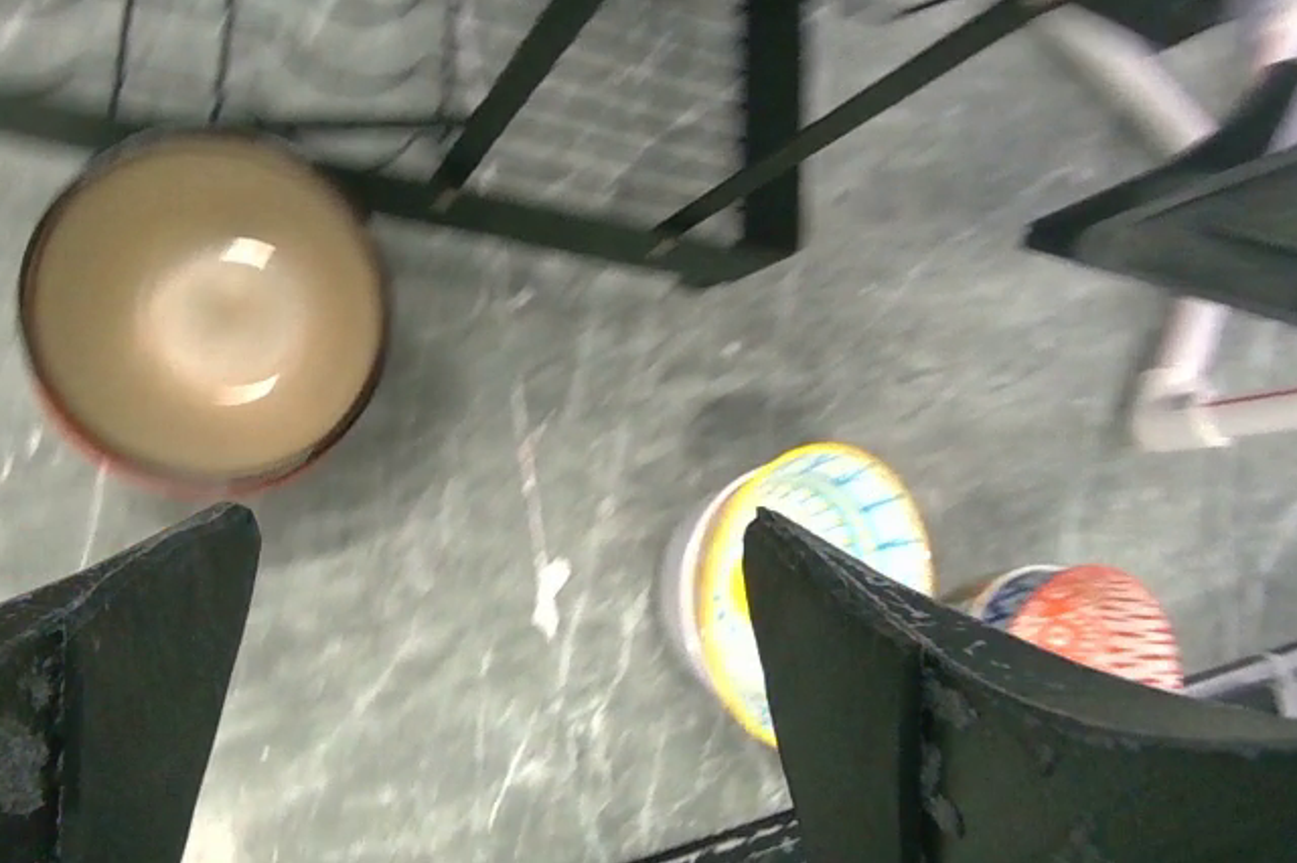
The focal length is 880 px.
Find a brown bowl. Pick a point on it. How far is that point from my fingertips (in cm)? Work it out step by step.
Where the fingertips would meet: at (496, 521), depth ≈ 14.9 cm
Brown bowl: at (203, 276), depth ≈ 31.1 cm
Forward = object depth - fingertip depth = 31.1 - 14.9 = 16.2 cm
Right of the fingertips ≈ -11.1 cm
Down from the fingertips ≈ -6.8 cm
Total distance = sqrt(forward^2 + right^2 + down^2) = sqrt(16.2^2 + (-11.1)^2 + (-6.8)^2) = 20.8 cm
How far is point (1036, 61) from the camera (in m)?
0.55
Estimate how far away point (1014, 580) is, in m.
0.40
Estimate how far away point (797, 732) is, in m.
0.12
